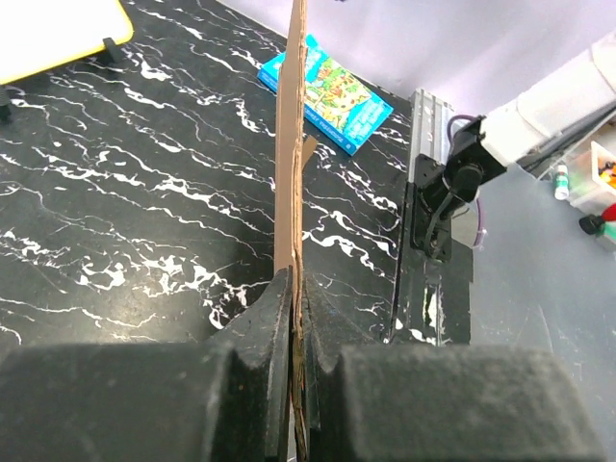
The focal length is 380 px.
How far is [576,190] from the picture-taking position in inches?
30.48

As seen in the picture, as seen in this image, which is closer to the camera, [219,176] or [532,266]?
[219,176]

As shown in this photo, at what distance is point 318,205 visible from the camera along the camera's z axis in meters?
0.52

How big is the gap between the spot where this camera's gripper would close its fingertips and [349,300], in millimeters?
333

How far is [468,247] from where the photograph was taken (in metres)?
0.60

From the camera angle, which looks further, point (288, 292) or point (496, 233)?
point (496, 233)

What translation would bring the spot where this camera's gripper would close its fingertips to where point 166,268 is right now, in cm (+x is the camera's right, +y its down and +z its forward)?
(-14.1, 1.8, 25.2)

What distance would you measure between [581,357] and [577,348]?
0.045ft

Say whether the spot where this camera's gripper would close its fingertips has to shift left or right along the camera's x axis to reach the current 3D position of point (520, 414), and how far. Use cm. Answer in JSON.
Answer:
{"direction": "right", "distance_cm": 1.9}

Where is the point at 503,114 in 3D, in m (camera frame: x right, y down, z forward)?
(0.248, -0.146, 0.457)

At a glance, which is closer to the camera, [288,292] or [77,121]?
[288,292]

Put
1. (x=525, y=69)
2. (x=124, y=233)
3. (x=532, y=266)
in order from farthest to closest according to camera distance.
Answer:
(x=525, y=69)
(x=532, y=266)
(x=124, y=233)

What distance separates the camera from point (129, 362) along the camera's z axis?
3.3 cm

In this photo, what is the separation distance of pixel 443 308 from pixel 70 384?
54.4 cm

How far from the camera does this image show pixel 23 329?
1.069 feet

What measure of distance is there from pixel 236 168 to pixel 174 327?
0.726 ft

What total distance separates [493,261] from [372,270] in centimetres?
24.4

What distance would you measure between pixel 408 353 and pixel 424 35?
2.561ft

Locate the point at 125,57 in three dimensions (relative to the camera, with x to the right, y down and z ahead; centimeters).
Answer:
(-24.3, -24.4, 51.6)

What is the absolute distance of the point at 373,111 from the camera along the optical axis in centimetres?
63.0

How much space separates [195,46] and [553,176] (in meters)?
0.77

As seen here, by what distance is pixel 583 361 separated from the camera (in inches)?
23.13

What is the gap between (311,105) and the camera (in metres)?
0.59

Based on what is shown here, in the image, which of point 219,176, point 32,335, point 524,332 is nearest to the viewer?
point 32,335

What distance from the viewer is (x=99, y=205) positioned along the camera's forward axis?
404 mm

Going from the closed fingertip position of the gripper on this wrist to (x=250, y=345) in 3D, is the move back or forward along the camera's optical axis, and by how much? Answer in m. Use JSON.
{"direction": "back", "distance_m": 0.071}

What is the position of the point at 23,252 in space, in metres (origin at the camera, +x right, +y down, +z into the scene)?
(-0.263, 0.018, 0.354)
